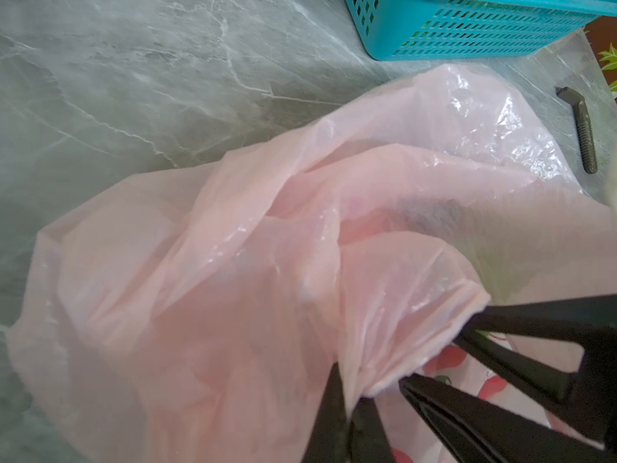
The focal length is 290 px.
**what is distance of the surface at (417, 34) to the camera
Give it in meters. A rough figure will do.**
0.23 m

**Given the surface at (505, 47) and the surface at (89, 76), return the one farther from the camera.**
the surface at (505, 47)

**How far do you reckon the surface at (505, 47) is from the surface at (175, 44), in meters? A rough figure will do.**
0.35 m

**Need depth of the surface at (154, 80) from the camera. Give it in meters. A rough figure will do.**
0.21 m

**Give me the range from the camera to the surface at (27, 405). Give it in meters. A rough figure will do.**
0.16 m

